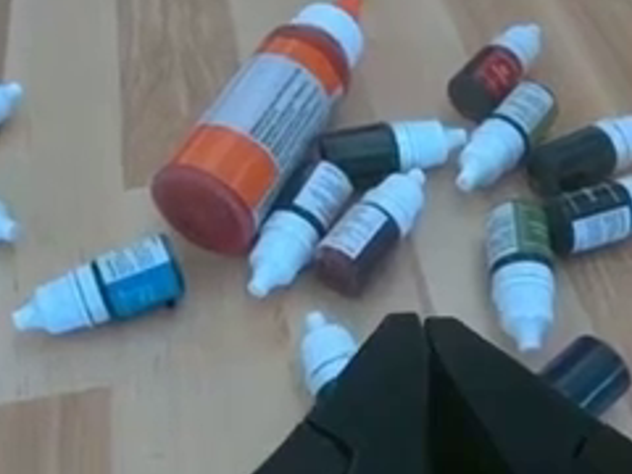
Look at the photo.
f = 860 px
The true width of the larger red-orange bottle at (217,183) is 0.032 meters.
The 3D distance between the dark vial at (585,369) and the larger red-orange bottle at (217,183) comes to 0.114 meters.
